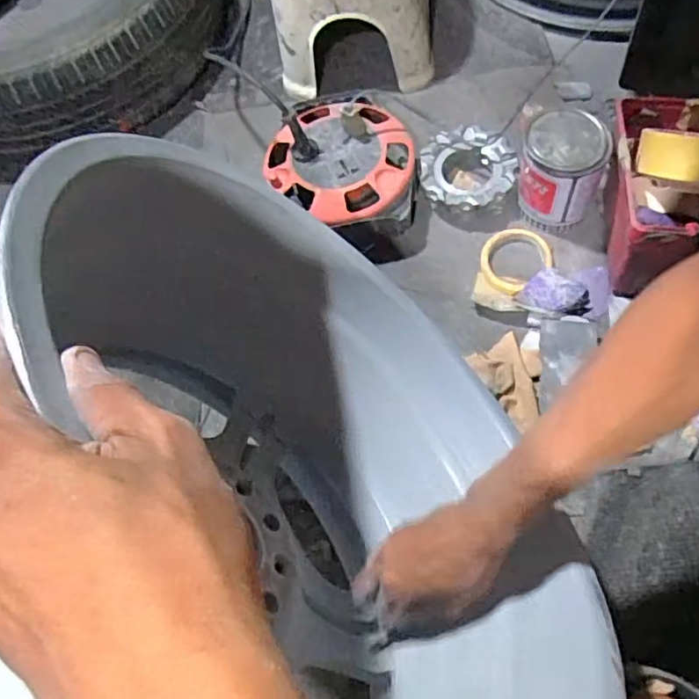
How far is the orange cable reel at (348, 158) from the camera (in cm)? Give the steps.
Edge pixels: (262, 165), (416, 165)
Real size ≈ 21.4 cm
Apparent size = 416 - 262 = 154 px
Focal length ≈ 600 px
Depth = focal length · real size / apparent size = 600 · 21.4 / 154 = 83.4 cm
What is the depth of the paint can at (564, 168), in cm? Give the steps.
Edge pixels: (565, 107), (564, 229)
Real size ≈ 15.4 cm
Apparent size = √((565 - 564)² + (229 - 107)²) = 122 px
Depth = focal length · real size / apparent size = 600 · 15.4 / 122 = 75.7 cm
